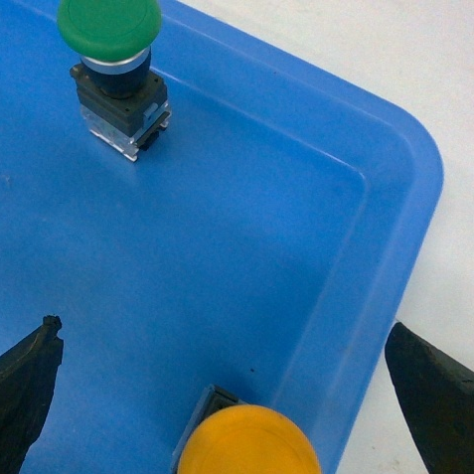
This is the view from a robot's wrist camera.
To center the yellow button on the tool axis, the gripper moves zero inches to the right and one inch down.
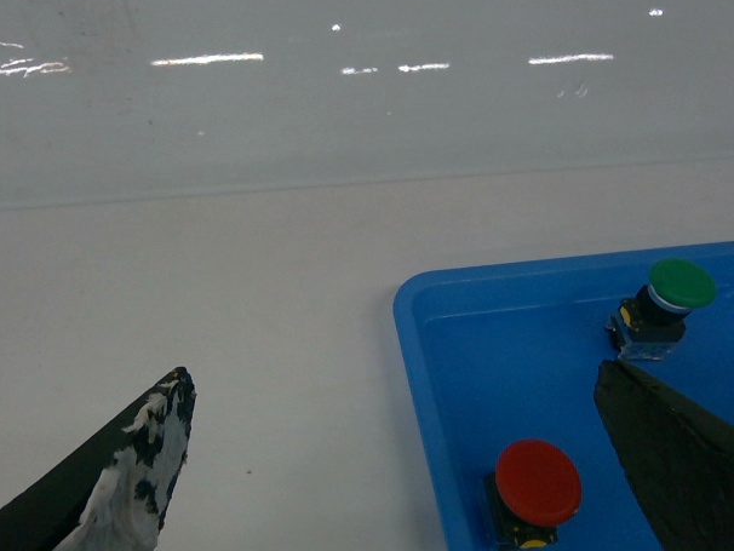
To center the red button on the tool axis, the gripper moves three inches to the right and five inches down.
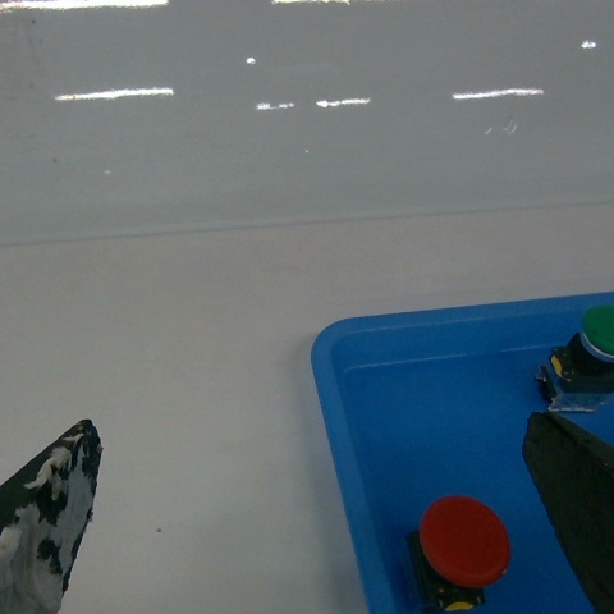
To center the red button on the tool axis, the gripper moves three inches to the right and five inches down.
